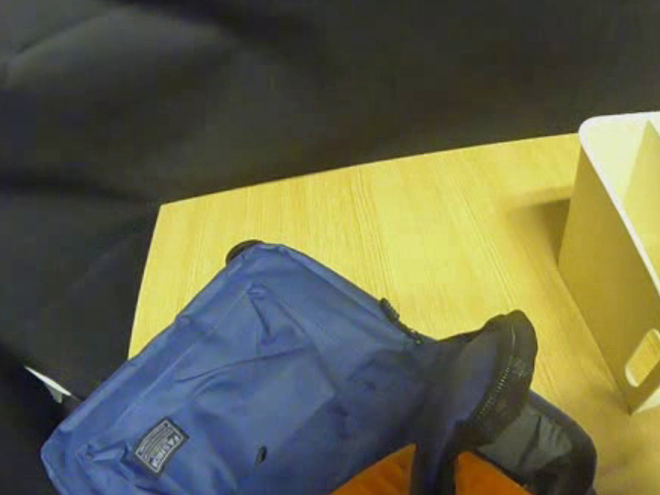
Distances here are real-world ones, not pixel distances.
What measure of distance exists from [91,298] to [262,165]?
0.37 meters

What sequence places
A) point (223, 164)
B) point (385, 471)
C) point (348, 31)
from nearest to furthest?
point (385, 471) → point (348, 31) → point (223, 164)

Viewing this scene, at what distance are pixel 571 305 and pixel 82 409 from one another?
472 mm

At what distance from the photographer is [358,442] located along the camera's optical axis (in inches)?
12.20

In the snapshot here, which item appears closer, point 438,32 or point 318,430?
point 318,430

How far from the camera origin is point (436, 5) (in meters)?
0.43

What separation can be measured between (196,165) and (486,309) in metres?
0.40

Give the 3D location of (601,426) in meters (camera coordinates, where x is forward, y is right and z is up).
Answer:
(0.346, 0.230, -0.179)

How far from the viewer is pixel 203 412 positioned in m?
0.33

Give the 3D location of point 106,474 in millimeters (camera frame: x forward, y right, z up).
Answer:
(294, -174, -183)

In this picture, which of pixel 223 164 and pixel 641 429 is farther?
pixel 223 164

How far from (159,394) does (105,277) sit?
1.369 ft

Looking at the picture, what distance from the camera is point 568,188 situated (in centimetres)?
55.7

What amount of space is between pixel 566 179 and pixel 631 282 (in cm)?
28.7

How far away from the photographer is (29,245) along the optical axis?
0.59 metres

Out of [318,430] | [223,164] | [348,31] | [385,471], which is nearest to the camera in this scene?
[385,471]

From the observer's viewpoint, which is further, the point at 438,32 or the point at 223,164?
the point at 223,164

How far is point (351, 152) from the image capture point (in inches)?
24.26

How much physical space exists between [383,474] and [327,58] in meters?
0.47

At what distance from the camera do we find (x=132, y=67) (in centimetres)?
44.9

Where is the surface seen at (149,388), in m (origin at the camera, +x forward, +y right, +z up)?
(0.346, -0.145, -0.121)

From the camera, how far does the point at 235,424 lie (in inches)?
12.87

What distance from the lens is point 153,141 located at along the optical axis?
54.7 cm
